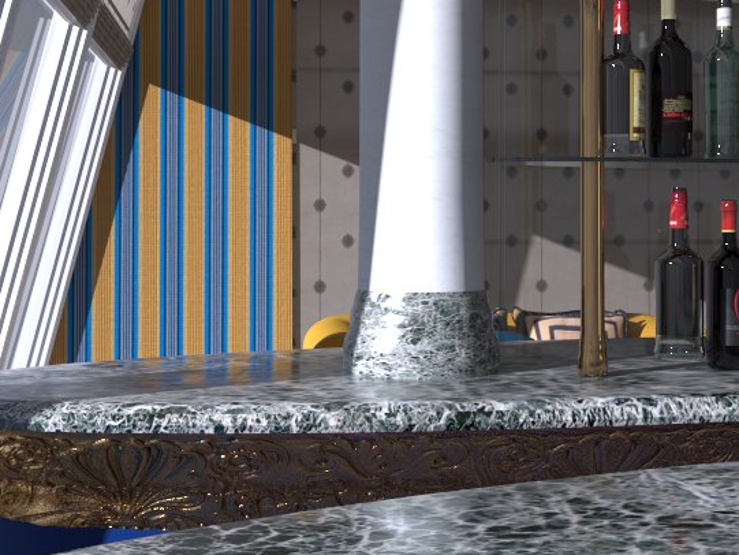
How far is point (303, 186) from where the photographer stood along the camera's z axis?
705 cm

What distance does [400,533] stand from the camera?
825 mm

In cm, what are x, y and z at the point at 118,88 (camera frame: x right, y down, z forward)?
(-142, -107, 683)

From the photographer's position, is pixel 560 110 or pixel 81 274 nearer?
pixel 560 110

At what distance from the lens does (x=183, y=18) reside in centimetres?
691

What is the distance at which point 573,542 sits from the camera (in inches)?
31.5

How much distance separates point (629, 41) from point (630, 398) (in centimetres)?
50

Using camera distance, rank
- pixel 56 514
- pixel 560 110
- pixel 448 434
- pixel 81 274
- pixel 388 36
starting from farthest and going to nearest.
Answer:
1. pixel 81 274
2. pixel 560 110
3. pixel 388 36
4. pixel 56 514
5. pixel 448 434

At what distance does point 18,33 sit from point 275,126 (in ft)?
62.2

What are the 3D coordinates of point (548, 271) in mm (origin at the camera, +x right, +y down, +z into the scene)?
(262, -9, 1770)

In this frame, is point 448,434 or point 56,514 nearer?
point 448,434

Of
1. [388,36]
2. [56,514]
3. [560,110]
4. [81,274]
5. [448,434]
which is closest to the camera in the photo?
[448,434]

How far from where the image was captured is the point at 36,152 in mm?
5379

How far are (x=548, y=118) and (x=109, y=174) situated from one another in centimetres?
545

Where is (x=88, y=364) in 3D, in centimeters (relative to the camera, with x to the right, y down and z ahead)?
(-42, 13, 184)

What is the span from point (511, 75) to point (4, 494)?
35.1 inches

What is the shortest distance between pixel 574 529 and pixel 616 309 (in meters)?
1.01

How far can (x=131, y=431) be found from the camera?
1.42 meters

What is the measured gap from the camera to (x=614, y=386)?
1.57m

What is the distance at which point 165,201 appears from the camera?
6.95 m

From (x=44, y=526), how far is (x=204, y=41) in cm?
567

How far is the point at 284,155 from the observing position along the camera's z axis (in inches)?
276

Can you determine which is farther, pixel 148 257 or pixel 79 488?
pixel 148 257
